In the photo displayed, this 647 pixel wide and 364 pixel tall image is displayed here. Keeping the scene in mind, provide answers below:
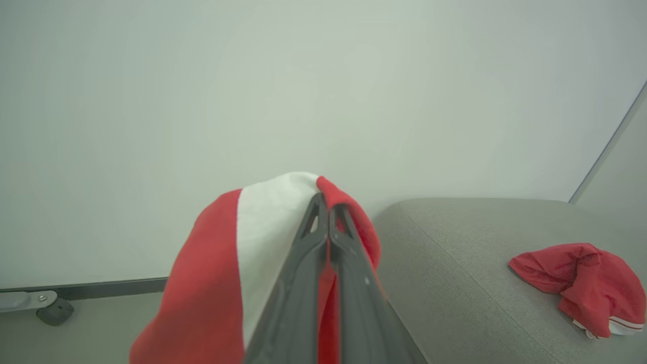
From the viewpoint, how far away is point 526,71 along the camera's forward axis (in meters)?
0.692

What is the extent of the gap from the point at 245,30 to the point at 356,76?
243mm

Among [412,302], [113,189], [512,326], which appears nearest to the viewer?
[512,326]

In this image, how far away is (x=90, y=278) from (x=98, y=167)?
0.310 meters

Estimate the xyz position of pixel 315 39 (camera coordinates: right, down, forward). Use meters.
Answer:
(-0.018, -0.305, 0.479)

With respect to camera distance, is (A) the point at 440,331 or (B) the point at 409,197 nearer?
(A) the point at 440,331

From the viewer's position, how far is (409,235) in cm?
62.5

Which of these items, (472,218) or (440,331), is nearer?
(440,331)

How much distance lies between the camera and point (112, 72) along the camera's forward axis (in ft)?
1.304

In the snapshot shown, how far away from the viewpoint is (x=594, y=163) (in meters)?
1.127

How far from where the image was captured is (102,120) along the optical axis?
0.427 meters

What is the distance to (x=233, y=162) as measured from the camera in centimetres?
55.3

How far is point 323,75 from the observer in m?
0.520

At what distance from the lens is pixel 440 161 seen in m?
0.768

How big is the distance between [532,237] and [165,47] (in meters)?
0.916

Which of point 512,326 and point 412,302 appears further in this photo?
point 412,302

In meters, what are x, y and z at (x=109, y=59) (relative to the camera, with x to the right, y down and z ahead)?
(-0.357, -0.223, 0.387)

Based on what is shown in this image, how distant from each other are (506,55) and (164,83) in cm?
82.8

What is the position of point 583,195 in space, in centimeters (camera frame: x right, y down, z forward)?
(128.4, 0.8, 115.7)

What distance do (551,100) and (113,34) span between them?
1.193 m

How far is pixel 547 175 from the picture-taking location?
3.419 ft

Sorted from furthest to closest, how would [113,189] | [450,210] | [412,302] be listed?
[450,210] → [412,302] → [113,189]

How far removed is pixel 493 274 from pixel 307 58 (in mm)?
579
